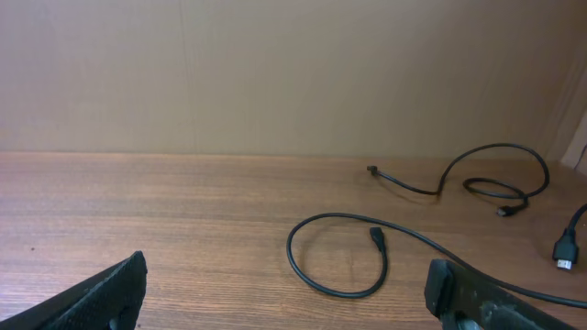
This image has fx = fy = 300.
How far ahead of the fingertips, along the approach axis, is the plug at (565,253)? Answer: Around 20.9 cm to go.
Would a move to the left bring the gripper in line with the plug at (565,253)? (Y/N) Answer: N.
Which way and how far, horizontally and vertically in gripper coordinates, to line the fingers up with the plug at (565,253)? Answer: Move 32.9 cm to the right and 17.4 cm down.
